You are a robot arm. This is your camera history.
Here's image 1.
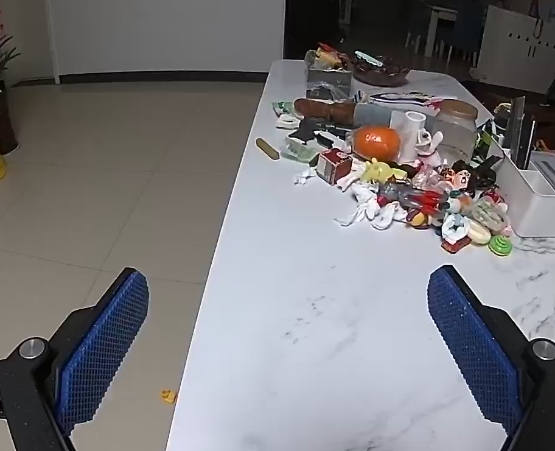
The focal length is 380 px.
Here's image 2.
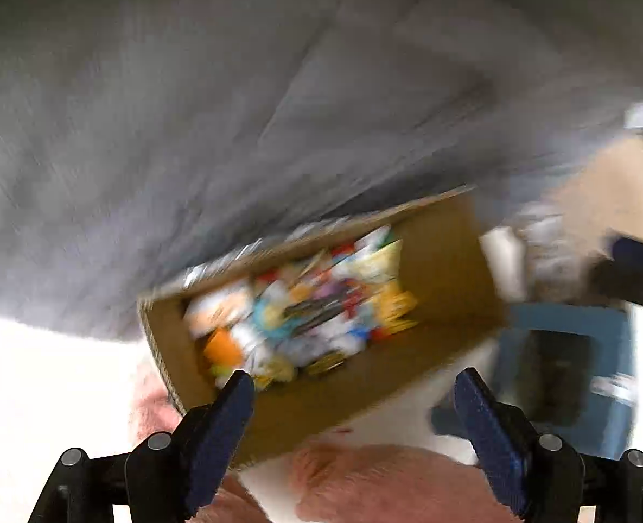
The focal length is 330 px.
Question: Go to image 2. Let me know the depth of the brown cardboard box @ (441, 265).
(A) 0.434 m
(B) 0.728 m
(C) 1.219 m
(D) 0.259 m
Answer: (A) 0.434 m

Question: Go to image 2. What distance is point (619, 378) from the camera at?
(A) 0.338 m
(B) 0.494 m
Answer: (A) 0.338 m

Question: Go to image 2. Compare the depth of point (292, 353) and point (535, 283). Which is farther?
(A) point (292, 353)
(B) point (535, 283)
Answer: (B) point (535, 283)

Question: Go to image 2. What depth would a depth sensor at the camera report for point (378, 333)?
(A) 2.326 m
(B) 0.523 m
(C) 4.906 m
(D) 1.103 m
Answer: (B) 0.523 m

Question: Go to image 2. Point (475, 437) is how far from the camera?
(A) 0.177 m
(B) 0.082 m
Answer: (B) 0.082 m

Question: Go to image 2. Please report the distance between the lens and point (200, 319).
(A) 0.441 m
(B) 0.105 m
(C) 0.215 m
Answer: (A) 0.441 m

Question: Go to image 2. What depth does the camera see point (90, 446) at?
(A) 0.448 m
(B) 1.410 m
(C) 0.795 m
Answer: (A) 0.448 m

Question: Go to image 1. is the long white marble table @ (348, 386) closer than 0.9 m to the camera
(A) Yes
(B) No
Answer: (A) Yes

